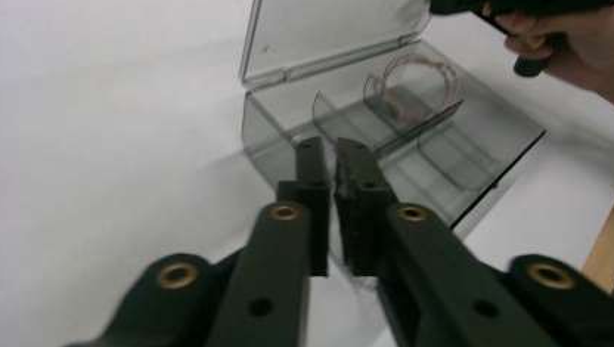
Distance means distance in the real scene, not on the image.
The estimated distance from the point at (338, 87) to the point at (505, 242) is sixteen centimetres.
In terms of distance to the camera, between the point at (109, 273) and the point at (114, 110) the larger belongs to the point at (114, 110).
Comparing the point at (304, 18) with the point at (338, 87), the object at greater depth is the point at (338, 87).
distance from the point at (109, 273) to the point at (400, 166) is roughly nineteen centimetres
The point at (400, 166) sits twenty-three centimetres from the camera.
